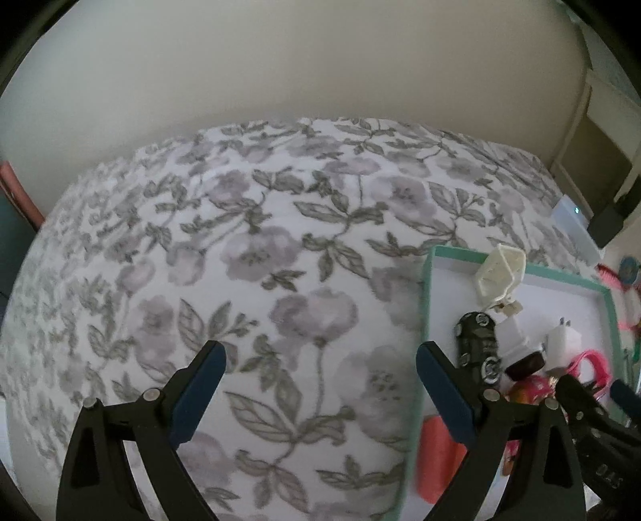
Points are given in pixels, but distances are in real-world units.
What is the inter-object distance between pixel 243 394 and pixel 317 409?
0.058 metres

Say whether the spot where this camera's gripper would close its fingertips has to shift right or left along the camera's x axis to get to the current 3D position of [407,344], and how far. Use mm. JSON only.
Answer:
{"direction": "right", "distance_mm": 69}

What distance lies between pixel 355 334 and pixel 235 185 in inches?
9.06

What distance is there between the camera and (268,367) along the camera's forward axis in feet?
0.585

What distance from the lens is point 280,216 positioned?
0.825 ft

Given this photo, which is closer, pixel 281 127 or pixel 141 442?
pixel 141 442

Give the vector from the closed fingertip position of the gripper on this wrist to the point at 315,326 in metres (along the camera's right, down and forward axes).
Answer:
(-0.003, 0.005, 0.062)

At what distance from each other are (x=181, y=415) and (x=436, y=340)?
179mm

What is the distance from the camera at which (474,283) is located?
0.644 ft

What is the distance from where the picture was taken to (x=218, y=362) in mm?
99

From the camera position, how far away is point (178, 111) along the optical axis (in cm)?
38.1

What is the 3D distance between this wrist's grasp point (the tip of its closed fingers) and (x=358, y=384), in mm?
66

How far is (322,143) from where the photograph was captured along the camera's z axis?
321 mm

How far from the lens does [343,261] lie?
220 mm

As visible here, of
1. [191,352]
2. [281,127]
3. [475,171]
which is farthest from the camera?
[281,127]

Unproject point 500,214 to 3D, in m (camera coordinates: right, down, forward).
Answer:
(0.225, -0.076, 0.239)

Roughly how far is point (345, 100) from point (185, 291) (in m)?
0.407

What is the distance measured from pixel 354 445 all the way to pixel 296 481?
0.052 m

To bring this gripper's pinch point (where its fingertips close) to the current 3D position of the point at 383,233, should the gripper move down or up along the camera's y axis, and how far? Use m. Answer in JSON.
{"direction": "up", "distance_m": 0.076}

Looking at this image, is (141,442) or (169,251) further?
(169,251)

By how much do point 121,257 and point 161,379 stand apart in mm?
184

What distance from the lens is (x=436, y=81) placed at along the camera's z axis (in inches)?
11.77

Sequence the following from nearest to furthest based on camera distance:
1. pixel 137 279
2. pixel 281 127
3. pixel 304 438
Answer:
pixel 304 438 < pixel 137 279 < pixel 281 127

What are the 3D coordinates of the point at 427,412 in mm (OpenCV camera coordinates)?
(80, 101, 149)

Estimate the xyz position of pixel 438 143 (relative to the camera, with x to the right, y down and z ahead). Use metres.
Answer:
(0.188, -0.210, 0.317)

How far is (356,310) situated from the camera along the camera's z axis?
197 millimetres

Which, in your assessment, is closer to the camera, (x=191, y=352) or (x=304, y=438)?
(x=304, y=438)
